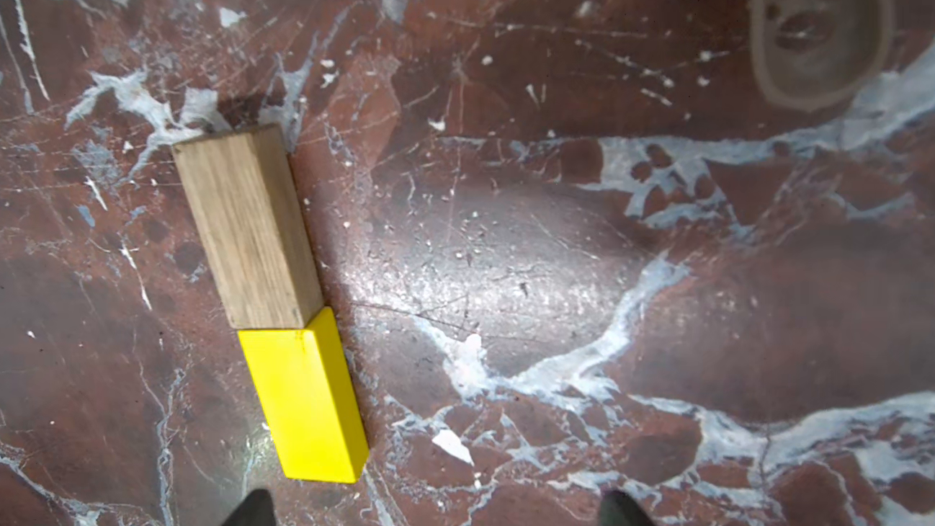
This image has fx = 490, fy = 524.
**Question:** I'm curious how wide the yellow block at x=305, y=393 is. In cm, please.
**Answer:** Around 3.3 cm.

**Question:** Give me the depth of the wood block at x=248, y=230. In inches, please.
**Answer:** Around 5.8 in.

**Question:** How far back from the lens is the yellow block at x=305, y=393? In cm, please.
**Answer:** Around 16.6 cm.

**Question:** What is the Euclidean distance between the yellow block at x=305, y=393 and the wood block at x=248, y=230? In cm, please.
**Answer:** Around 5.6 cm.

